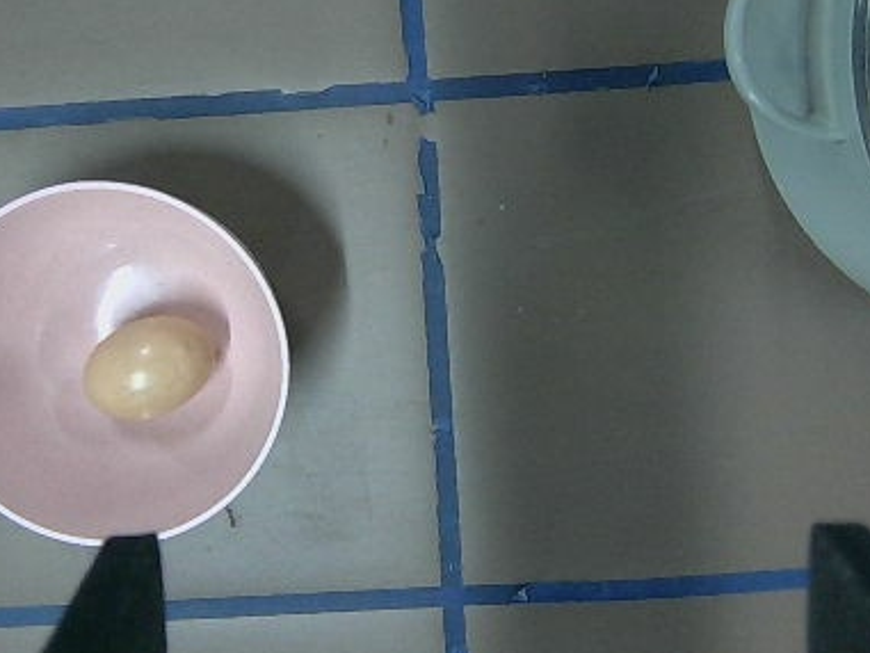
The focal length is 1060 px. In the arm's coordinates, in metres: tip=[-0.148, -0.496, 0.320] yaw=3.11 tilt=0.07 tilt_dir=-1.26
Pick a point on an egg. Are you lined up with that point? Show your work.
Egg: pixel (154, 368)
Where the gripper would land: (448, 274)
Gap right in the picture ≈ -0.127 m
Gap up in the picture ≈ -0.033 m
Picture right, in the arm's axes = (cos(yaw), sin(yaw)) = (cos(3.11), sin(3.11)) = (-1.000, 0.032)
Picture up, in the arm's axes = (-sin(yaw), cos(yaw)) = (-0.032, -1.000)
Move = gap right × picture right + gap up × picture up = -0.127 × (-1.000, 0.032) + (-0.033) × (-0.032, -1.000) = (0.128, 0.029) m
Target = tip + move = (-0.148, -0.496) + (0.128, 0.029) = (-0.020, -0.467) m
Length of the move = √(0.128² + 0.029²) = 0.131 m
Lined up (within 0.02 m)? 0.131 ≥ 0.02, so no
